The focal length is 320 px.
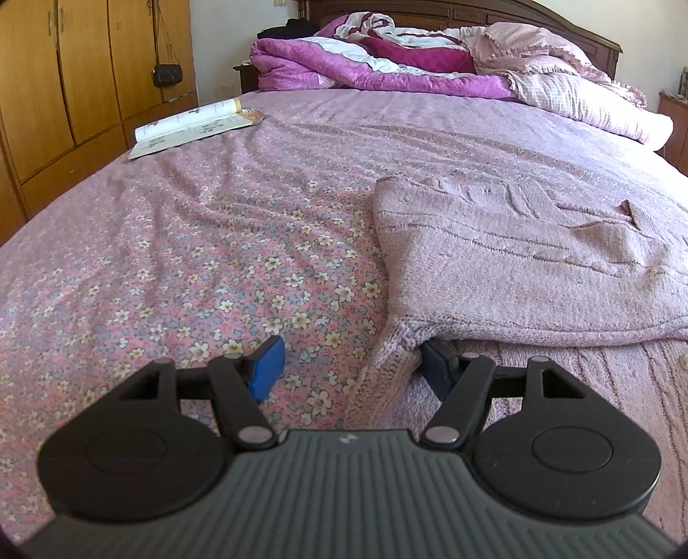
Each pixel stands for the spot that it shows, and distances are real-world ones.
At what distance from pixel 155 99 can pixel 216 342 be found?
7.707 feet

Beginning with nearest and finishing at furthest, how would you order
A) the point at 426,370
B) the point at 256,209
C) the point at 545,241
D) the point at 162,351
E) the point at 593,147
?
the point at 426,370, the point at 162,351, the point at 545,241, the point at 256,209, the point at 593,147

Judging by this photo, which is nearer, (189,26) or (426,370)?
(426,370)

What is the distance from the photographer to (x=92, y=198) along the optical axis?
345 mm

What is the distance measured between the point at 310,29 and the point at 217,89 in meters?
0.970

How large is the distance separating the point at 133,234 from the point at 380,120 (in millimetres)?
492

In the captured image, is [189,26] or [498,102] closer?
[498,102]

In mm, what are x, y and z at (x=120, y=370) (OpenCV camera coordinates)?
(-124, 58, 134)

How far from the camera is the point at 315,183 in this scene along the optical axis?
1.034 ft

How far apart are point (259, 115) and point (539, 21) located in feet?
6.279

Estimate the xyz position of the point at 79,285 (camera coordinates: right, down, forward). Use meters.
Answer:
(-0.222, 0.019, 0.194)

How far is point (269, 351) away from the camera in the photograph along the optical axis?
11.5cm

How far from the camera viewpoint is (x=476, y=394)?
7.2cm

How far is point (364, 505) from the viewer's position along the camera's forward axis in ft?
0.135

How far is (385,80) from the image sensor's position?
956mm

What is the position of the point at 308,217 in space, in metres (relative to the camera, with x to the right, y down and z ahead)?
(-0.033, -0.038, 0.262)

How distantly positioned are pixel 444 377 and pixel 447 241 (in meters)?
0.117

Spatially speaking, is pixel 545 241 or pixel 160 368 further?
pixel 545 241

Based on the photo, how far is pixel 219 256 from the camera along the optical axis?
0.224 m

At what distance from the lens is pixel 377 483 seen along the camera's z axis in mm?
46

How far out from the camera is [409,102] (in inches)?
30.25

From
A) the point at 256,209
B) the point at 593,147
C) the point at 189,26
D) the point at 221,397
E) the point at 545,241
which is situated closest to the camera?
the point at 221,397

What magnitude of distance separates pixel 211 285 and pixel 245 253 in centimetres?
3.7
